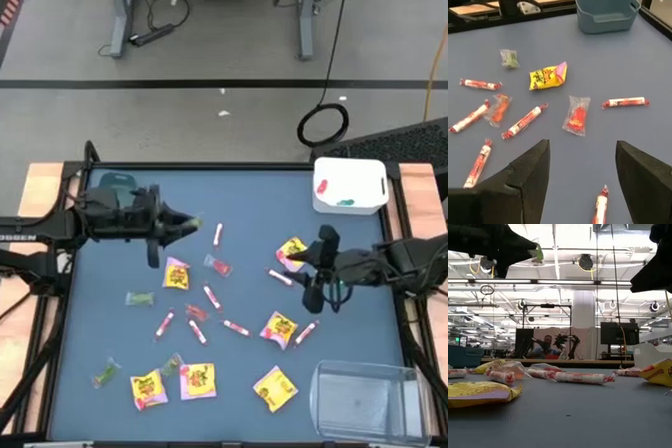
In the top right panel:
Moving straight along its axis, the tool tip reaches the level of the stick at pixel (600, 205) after 8.8 cm.
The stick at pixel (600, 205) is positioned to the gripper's right.
